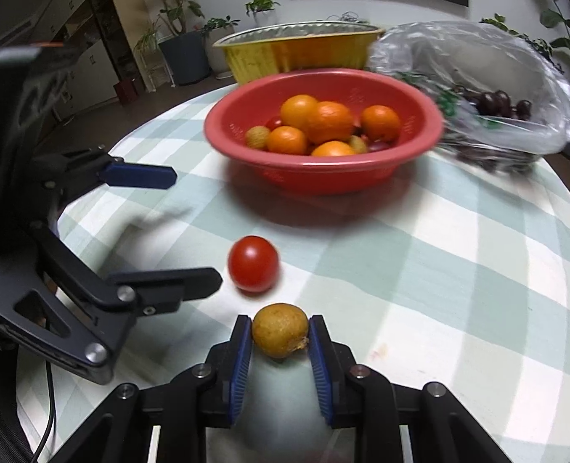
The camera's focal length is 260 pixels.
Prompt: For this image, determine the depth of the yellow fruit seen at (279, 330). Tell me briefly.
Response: The camera is 106 millimeters from the yellow fruit seen at (279, 330).

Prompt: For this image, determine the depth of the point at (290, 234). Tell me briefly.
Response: The camera is 180 millimeters from the point at (290, 234).

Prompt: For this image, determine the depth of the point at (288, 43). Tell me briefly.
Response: The camera is 228 millimeters from the point at (288, 43).

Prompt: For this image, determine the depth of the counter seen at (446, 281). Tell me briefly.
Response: The camera is 140 millimeters from the counter seen at (446, 281).

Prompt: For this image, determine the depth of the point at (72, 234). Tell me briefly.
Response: The camera is 225 millimeters from the point at (72, 234).

